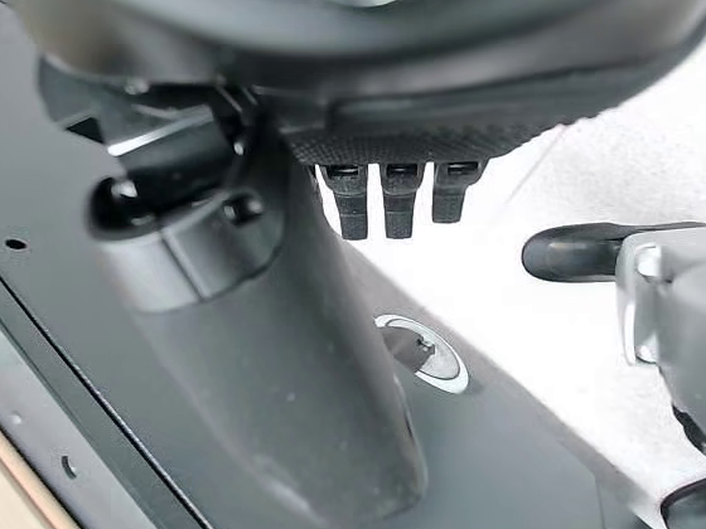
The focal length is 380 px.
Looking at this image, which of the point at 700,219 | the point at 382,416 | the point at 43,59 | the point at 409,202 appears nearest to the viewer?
the point at 43,59

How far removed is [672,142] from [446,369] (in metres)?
0.36

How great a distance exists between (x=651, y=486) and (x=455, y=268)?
373 millimetres

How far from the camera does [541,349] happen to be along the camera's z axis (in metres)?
0.50

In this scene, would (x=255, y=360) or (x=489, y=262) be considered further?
(x=489, y=262)

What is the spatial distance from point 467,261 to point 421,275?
67mm

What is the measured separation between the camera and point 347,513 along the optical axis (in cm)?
8.0

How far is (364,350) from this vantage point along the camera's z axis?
0.245 feet

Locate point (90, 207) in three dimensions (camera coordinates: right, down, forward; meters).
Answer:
(-0.038, -0.008, 0.055)

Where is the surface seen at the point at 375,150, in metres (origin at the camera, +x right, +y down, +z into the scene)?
(0.005, -0.024, 0.080)

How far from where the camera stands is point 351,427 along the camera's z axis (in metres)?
0.07

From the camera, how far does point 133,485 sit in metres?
0.19

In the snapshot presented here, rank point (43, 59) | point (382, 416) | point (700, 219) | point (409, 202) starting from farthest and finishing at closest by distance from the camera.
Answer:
1. point (700, 219)
2. point (409, 202)
3. point (382, 416)
4. point (43, 59)

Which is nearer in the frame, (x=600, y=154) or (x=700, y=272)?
(x=700, y=272)

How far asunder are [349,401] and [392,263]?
496mm

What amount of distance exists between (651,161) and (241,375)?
513mm

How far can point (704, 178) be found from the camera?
0.40 m

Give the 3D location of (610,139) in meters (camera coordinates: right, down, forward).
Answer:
(0.290, -0.141, 0.432)

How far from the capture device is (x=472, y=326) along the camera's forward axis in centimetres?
52.7

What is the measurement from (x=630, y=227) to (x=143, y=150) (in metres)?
0.51

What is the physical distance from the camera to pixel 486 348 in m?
0.52

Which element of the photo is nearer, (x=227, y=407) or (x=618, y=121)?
(x=227, y=407)

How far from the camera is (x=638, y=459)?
0.47 metres
